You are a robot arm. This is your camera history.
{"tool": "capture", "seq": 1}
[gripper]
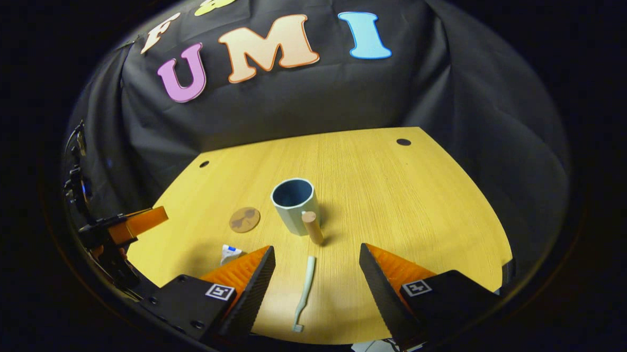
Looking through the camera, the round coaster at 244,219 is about 0.36 metres away.
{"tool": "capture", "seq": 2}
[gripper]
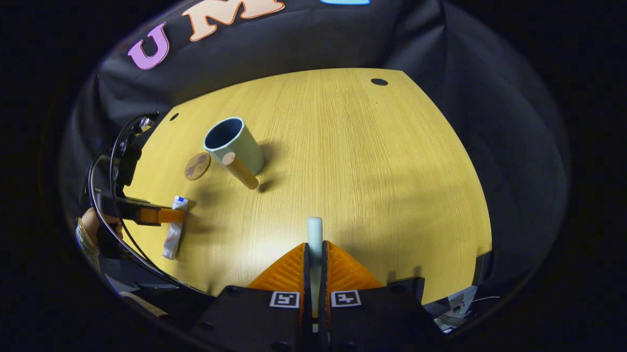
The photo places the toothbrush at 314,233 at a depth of 0.13 metres.
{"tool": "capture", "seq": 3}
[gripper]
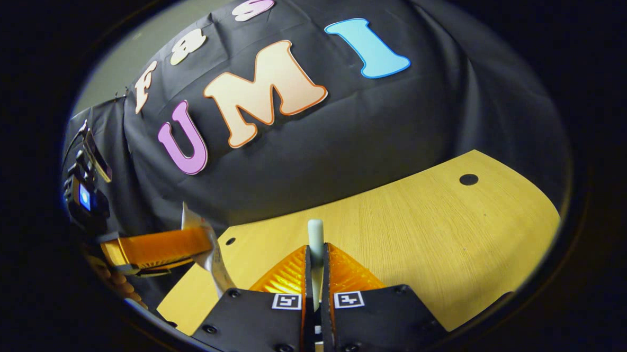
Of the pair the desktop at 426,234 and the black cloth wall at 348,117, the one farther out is the black cloth wall.
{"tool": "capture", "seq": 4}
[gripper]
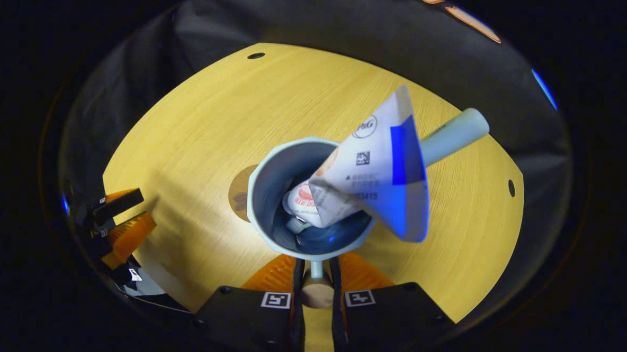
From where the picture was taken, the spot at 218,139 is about 0.22 metres away.
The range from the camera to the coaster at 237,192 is 0.18 metres.
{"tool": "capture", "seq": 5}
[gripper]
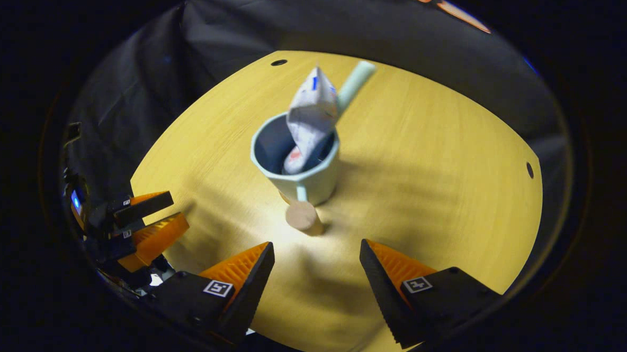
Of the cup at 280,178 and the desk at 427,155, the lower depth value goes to the cup.
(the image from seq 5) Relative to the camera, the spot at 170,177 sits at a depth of 0.28 metres.
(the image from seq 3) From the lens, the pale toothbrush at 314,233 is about 0.13 metres away.
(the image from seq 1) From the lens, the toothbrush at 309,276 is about 0.23 metres away.
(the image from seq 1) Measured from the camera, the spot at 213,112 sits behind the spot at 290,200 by 0.30 metres.
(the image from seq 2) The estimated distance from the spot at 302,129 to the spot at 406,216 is 0.27 metres.
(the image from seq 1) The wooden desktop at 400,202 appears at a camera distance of 0.32 metres.
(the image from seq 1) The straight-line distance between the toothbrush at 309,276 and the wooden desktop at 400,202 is 0.24 metres.
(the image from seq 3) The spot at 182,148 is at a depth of 0.53 metres.
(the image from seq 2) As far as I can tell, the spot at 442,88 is 0.46 metres from the camera.
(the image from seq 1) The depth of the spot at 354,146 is 0.54 metres.
